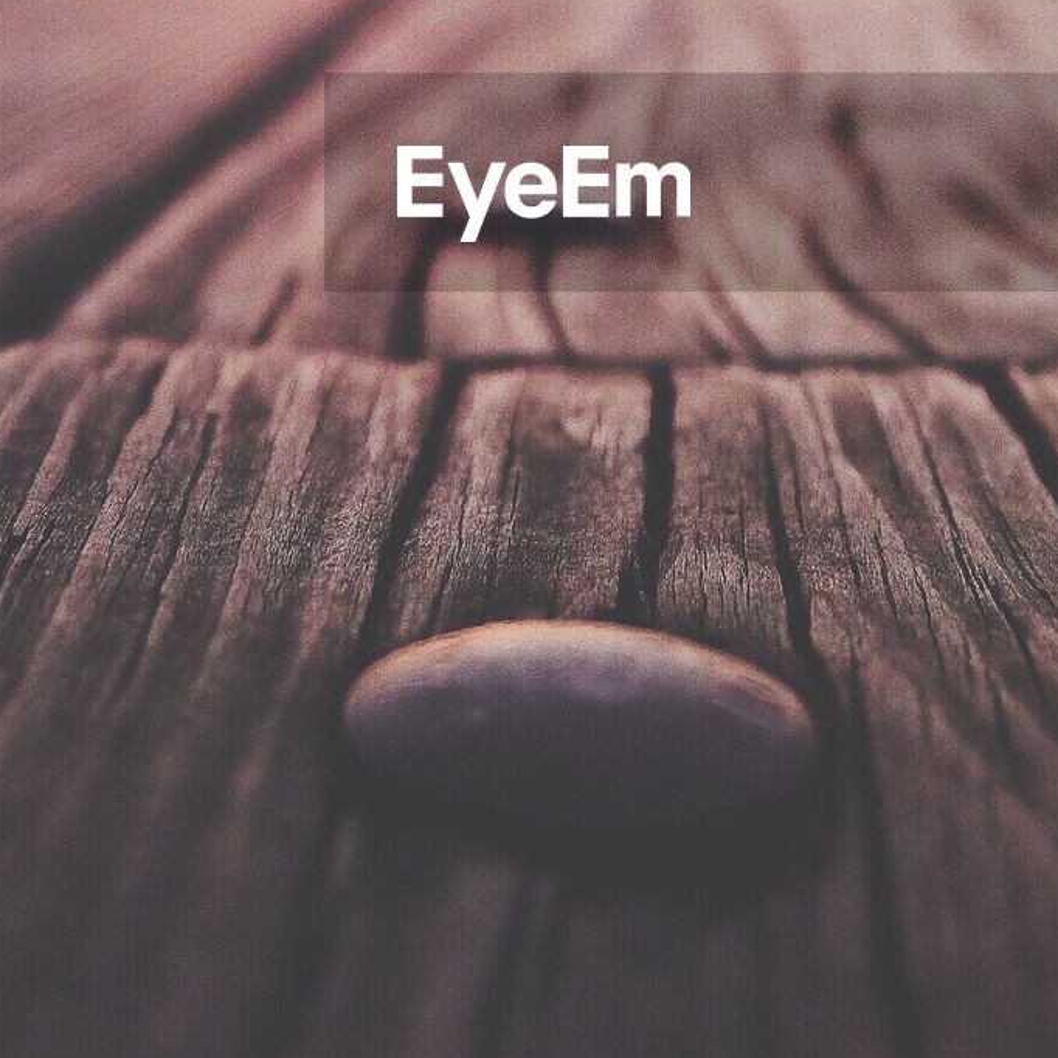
**Question:** Please report the distance between the lens and the smooth gray stone. Answer in cm.
**Answer:** The depth is 12.3 centimeters.

**Question:** Compute the real length of the smooth gray stone. Answer in cm.
**Answer:** I'd say 2.4 centimeters.

